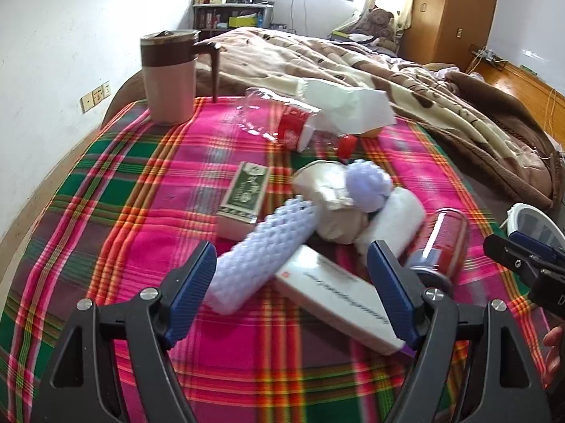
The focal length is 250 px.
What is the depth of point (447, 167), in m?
0.34
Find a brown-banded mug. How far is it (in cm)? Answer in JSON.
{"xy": [169, 79], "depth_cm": 28.0}
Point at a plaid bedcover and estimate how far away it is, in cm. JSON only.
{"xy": [135, 183], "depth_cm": 22.6}
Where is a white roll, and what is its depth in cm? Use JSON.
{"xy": [390, 220], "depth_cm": 20.5}
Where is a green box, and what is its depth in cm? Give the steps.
Position in the image: (244, 195)
Opposite edges: (224, 196), (261, 207)
Size in pixels = √((261 − 224)² + (207 − 196)²) = 39 px
True size ≈ 3.1 cm
Depth = focal length × true size / size in pixels = 250 × 3.1 / 39 = 19.9 cm
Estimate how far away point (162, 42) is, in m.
0.25
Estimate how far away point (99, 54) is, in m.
0.88
